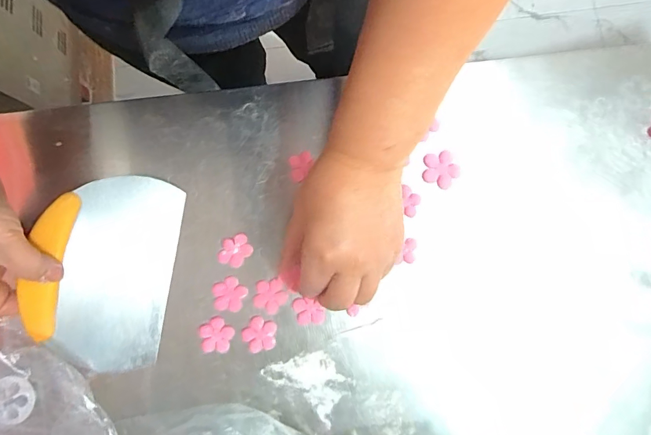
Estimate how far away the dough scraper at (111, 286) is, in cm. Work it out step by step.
Edge pixels: (100, 178), (100, 373)
Physical size ≈ 16.4 cm
Apparent size = 373 - 178 = 195 px
Focal length ≈ 410 px
Depth = focal length · physical size / apparent size = 410 · 16.4 / 195 = 34.5 cm
